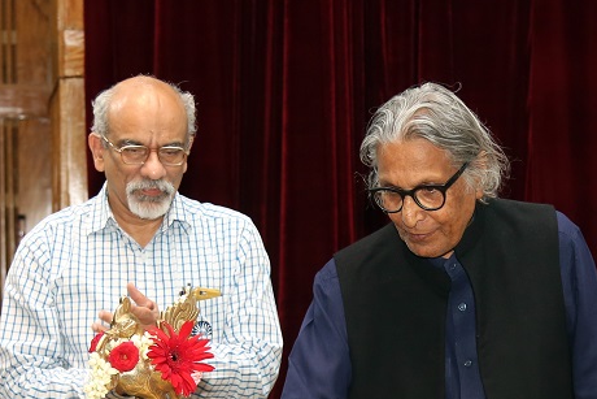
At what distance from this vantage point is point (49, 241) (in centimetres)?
266

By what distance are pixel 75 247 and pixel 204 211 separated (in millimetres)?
277

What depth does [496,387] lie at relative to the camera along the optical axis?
217cm

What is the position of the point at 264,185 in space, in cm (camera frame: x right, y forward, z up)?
(-12, 460, 5)

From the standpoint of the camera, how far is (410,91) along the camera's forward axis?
7.50ft

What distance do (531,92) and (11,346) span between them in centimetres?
262

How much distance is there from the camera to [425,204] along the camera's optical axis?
86.5 inches

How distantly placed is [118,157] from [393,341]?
0.72 m

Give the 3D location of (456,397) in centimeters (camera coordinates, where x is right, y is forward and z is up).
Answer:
(26, 221, -33)

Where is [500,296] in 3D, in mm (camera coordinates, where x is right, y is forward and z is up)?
(342, 2236, -165)

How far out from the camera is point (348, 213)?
15.2 feet

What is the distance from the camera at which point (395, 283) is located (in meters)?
2.27

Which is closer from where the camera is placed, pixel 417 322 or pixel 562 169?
pixel 417 322

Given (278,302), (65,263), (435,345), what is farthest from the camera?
(278,302)

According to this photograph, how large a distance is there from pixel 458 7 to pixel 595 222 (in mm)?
901

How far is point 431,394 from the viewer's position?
2.19 meters

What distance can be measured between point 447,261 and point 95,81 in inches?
98.9

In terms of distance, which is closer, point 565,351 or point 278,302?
point 565,351

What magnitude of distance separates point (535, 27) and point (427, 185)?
2615 mm

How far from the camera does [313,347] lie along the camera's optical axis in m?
2.28

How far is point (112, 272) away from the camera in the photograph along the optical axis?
2642 millimetres

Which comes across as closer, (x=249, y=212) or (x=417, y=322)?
(x=417, y=322)

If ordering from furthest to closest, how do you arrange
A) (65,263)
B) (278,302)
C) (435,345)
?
(278,302)
(65,263)
(435,345)
